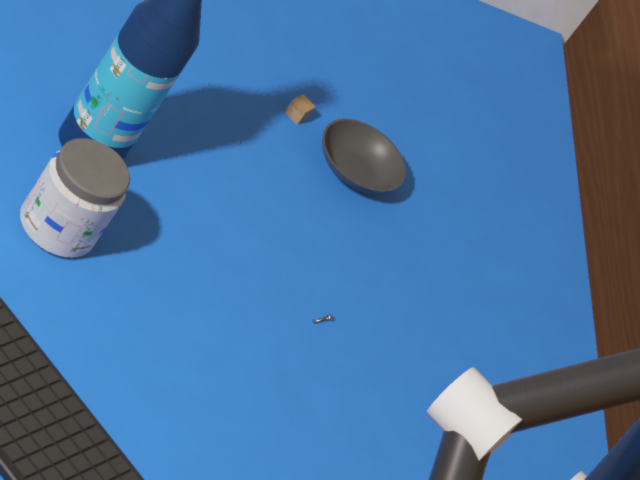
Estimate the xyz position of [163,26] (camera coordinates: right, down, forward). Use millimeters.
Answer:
(-158, -216, 2637)

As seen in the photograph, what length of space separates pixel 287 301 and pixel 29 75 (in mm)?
371

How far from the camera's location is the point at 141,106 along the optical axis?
2702 millimetres

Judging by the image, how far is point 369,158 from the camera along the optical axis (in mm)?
2997

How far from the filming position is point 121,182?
2.621 meters

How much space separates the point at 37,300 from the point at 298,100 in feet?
1.654

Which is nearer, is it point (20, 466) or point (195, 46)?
point (20, 466)

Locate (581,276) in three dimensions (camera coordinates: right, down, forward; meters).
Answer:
(0.306, 0.043, 3.056)

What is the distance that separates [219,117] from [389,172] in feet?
0.691

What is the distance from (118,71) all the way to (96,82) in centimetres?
4.0

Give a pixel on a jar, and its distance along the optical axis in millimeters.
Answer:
(75, 197), 2599 millimeters

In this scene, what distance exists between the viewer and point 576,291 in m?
3.033

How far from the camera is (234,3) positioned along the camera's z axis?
3.071m

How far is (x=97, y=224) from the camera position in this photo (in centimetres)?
262.6

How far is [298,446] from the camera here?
2.648m

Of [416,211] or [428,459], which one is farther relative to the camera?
[416,211]

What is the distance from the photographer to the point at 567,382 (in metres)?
2.310

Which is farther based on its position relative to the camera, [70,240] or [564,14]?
[564,14]
